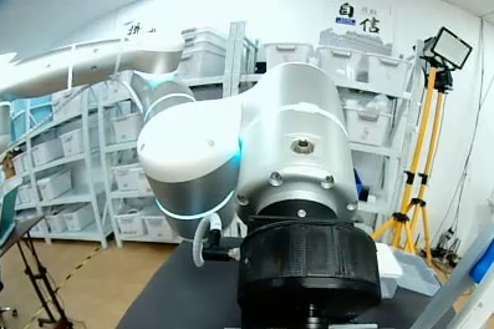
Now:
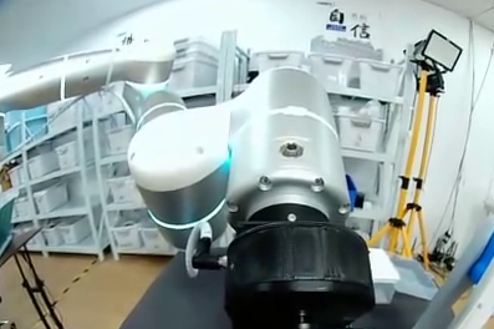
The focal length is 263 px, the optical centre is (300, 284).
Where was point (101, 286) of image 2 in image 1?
[103, 273]
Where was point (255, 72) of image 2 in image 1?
[263, 63]
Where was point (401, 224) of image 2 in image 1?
[405, 219]
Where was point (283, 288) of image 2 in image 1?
[295, 284]
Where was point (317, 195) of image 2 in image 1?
[327, 191]
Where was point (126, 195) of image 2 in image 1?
[130, 182]
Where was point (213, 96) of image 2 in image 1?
[220, 86]
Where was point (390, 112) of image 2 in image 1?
[397, 107]
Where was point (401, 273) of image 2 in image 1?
[404, 268]
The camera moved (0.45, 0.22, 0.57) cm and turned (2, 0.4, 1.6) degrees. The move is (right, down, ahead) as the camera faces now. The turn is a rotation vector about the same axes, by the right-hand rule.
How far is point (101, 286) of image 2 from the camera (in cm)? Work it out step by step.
In image 1: (103, 273)
Lens distortion: too large to triangulate
Depth: about 169.5 cm
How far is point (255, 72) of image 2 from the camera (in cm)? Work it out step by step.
In image 1: (263, 63)
Lens distortion: too large to triangulate
Depth: about 143.8 cm
